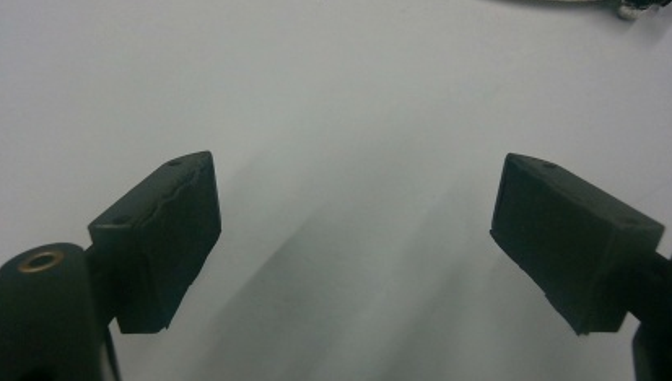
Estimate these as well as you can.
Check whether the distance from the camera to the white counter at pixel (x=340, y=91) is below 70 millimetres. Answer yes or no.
No

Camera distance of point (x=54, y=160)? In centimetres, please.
14.4 centimetres

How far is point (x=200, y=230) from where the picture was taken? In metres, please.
0.087 metres

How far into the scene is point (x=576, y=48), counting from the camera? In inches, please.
6.4 inches

